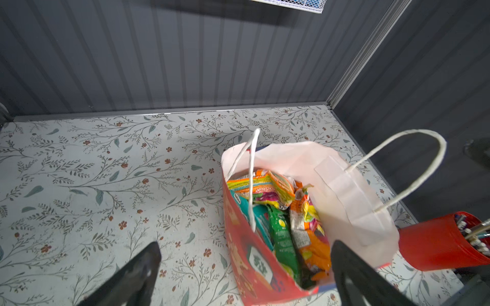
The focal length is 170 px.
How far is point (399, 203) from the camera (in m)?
0.586
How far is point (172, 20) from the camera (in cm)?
43.9
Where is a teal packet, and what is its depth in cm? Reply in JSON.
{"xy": [261, 213], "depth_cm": 28.8}
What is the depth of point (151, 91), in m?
0.568
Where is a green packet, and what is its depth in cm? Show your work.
Pixel: (284, 251)
Endpoints: (273, 247), (292, 243)
Apparent size = √((292 − 273)² + (247 − 243)²) = 19 px
Actual size ≈ 3.1 cm
Depth = focal length × actual size / apparent size = 170 × 3.1 / 19 = 27.7 cm
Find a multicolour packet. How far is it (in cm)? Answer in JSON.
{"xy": [273, 189], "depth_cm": 28.5}
